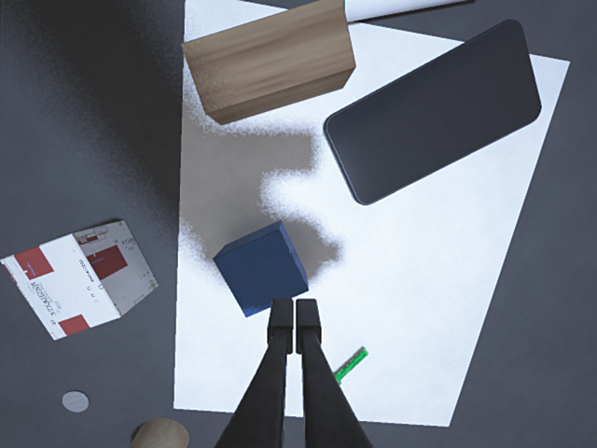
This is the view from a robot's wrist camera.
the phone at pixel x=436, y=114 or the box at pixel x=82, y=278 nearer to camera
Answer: the box
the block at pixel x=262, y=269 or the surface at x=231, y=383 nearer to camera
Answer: the block at pixel x=262, y=269
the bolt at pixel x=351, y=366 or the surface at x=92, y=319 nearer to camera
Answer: the surface at x=92, y=319
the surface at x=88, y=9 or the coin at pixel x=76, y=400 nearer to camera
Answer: the surface at x=88, y=9
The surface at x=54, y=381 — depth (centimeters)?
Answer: 20.7 cm
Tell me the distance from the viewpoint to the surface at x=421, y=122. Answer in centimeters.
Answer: 16.5 cm
